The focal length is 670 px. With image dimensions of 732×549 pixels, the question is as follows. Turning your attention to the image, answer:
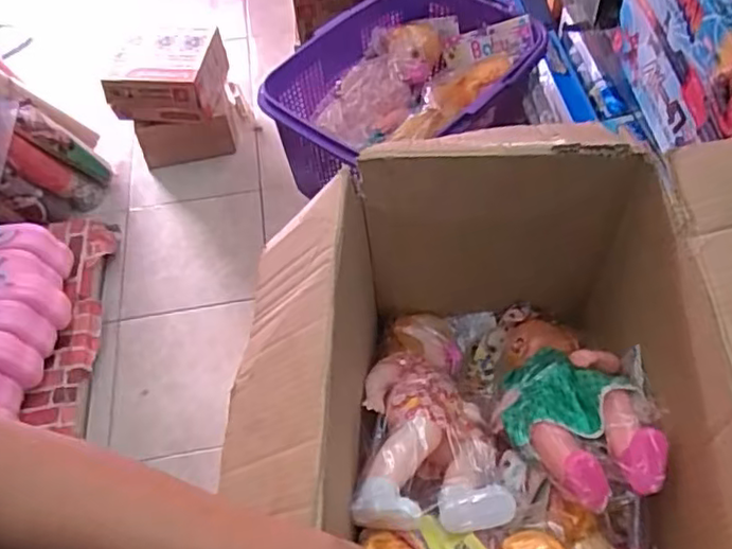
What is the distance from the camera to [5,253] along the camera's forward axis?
1.552 metres

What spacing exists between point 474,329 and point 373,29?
1.700ft

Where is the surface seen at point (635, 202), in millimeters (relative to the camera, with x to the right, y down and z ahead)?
(258, -69, 637)

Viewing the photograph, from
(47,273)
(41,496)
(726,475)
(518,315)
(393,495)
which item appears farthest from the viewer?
(47,273)

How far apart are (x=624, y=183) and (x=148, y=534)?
0.495 meters

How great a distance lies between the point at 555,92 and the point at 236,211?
1069 mm

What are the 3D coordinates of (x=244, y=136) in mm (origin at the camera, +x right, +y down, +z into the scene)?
(-394, -449, 2175)

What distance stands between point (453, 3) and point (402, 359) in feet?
2.051

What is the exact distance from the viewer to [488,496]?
1.877ft

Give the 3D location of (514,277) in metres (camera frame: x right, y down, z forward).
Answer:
(0.172, 0.003, 0.776)

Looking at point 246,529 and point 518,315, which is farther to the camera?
point 518,315

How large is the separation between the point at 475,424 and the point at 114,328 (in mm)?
1298

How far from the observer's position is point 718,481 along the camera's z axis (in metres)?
0.503

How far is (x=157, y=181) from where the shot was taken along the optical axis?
78.56 inches

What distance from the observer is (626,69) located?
898mm

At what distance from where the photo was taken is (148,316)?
1.759m

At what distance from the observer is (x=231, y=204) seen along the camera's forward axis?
1.959m

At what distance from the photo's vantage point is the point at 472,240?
0.727 meters

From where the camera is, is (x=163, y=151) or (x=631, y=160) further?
(x=163, y=151)

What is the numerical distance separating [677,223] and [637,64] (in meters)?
0.384

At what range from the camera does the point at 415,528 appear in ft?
1.898

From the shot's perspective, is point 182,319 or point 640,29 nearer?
point 640,29

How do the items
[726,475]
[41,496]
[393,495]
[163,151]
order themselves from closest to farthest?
[41,496] → [726,475] → [393,495] → [163,151]
